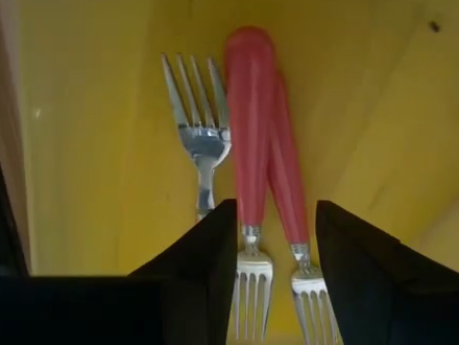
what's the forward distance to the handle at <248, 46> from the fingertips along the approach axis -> About 0.034 m
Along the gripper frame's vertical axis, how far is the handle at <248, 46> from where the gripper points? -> 0.052 m up
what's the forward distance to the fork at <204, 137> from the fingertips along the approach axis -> About 0.050 m
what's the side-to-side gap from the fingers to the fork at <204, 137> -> 0.033 m to the left
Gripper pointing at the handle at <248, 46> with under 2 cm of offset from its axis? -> No
